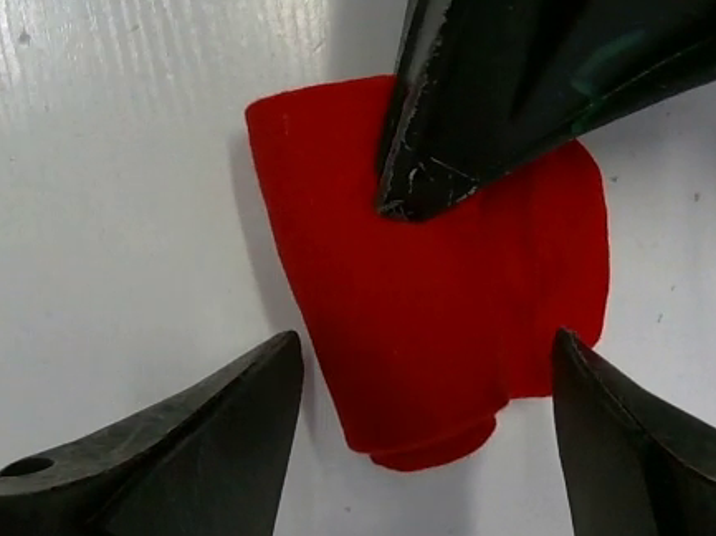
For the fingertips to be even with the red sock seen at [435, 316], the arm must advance 0.006 m.
